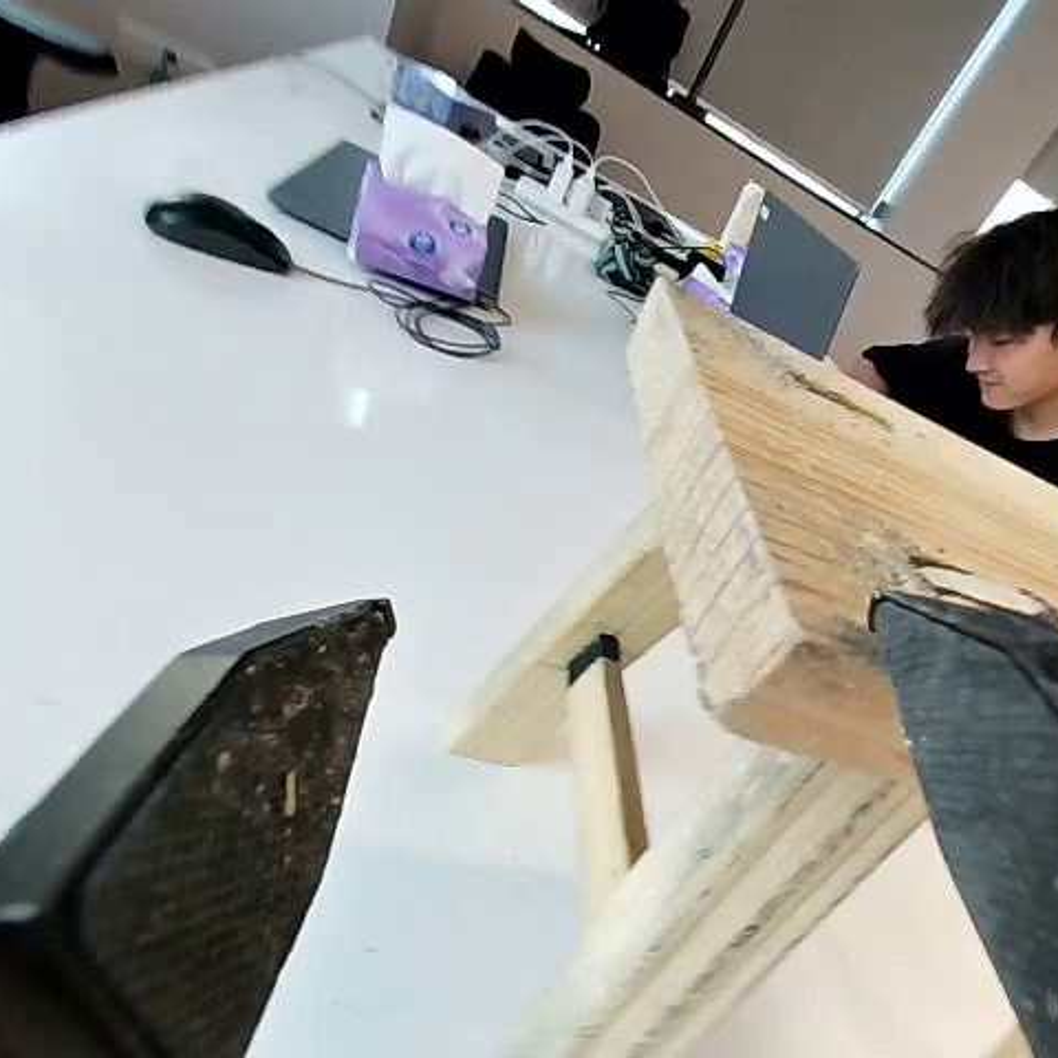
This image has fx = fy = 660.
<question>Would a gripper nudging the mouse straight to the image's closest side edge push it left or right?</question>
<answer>left</answer>
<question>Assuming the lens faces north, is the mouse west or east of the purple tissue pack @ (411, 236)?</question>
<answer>west</answer>
